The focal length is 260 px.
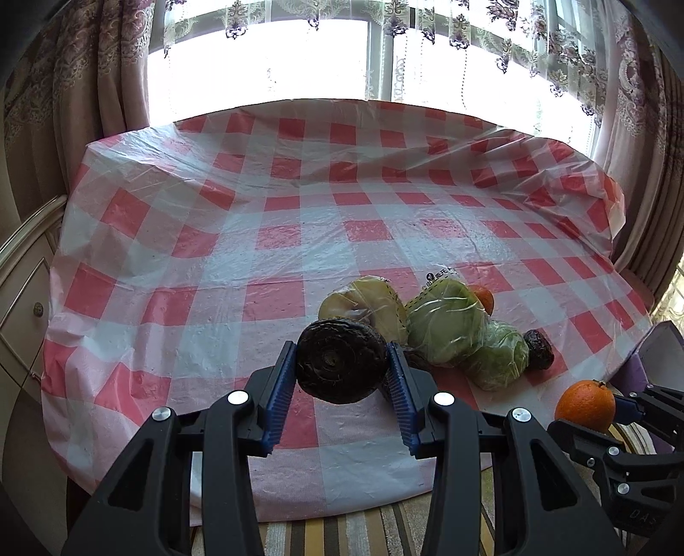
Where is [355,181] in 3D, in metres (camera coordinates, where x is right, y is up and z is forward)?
(0.024, 0.201, 0.490)

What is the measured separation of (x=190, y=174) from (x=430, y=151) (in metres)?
0.496

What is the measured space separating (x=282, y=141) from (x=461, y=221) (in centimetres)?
38.1

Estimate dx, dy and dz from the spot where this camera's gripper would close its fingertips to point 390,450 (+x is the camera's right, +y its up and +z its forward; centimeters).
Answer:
(2.9, -6.8, 0.7)

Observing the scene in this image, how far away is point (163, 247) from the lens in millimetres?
275

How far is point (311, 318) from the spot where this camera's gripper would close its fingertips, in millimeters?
94

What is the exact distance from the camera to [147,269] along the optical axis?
0.824 feet

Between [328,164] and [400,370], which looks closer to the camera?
[400,370]

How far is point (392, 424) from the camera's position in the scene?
0.151 m

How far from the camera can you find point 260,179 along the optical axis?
436 millimetres

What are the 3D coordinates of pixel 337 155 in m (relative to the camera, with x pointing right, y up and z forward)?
(-0.011, 0.262, 0.495)

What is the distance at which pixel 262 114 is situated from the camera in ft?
1.510

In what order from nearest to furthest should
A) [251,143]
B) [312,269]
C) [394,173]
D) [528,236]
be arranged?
[312,269] < [528,236] < [251,143] < [394,173]

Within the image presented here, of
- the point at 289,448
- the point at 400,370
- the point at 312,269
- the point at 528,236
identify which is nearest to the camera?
the point at 400,370

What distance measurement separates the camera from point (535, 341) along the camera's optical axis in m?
0.165

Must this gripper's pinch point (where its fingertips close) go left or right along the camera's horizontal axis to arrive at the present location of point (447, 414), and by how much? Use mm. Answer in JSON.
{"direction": "right", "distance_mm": 32}

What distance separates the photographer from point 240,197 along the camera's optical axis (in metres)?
0.395

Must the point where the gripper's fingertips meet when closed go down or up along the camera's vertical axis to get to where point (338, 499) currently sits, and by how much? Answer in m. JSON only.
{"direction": "down", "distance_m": 0.087}

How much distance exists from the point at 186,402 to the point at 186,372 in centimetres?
2.7

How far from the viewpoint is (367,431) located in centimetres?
14.8

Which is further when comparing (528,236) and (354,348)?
(528,236)

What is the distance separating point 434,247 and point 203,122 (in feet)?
1.716

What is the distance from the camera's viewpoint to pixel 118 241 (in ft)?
0.739

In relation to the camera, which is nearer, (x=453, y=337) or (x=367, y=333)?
(x=367, y=333)

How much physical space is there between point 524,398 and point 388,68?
0.761 meters

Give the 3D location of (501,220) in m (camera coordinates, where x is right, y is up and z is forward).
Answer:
(0.276, 0.111, 0.392)

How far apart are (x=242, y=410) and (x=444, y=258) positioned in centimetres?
27.5
